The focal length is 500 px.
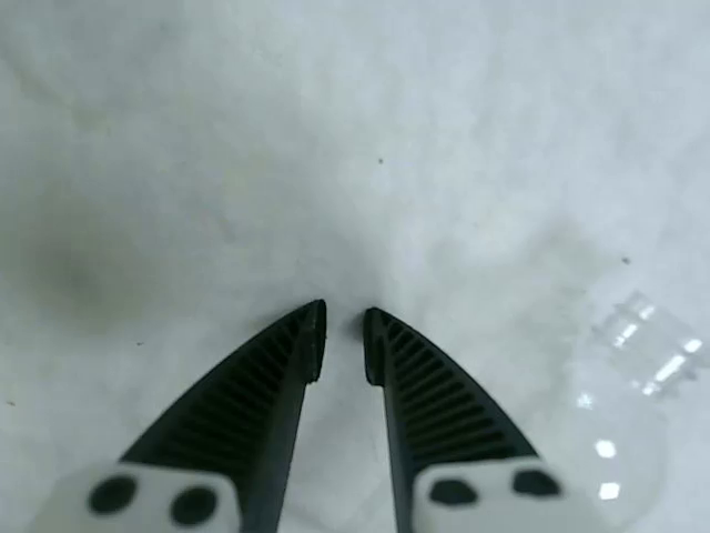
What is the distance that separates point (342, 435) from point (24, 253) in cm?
9.6

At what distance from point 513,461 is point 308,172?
0.243ft

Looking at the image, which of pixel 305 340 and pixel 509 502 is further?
pixel 305 340

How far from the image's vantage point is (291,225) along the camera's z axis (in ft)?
0.40

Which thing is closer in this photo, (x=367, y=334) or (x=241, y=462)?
(x=241, y=462)

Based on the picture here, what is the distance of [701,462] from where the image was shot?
0.15 m

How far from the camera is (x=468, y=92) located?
0.372 feet

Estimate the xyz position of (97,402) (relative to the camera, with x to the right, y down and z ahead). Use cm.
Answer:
(-7.0, 4.0, 14.0)

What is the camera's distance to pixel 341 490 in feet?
0.50

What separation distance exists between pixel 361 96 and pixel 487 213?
0.135 ft

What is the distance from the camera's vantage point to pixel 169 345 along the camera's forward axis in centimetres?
13.4

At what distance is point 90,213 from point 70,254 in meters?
0.01

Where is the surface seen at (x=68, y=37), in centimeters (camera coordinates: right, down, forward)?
(-6.0, -4.8, 10.8)

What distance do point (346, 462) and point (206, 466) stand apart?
0.08 m

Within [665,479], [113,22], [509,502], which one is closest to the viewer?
[509,502]

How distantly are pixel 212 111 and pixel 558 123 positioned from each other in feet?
0.26

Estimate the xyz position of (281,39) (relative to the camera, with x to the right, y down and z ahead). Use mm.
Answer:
(-15, -47, 109)

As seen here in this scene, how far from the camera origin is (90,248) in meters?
0.12

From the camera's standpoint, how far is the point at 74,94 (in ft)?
0.37

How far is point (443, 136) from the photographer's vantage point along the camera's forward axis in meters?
0.12

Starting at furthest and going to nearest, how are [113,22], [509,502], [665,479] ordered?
[665,479] > [113,22] > [509,502]

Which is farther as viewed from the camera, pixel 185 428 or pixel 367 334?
pixel 367 334

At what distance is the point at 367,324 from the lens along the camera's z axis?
0.413 feet
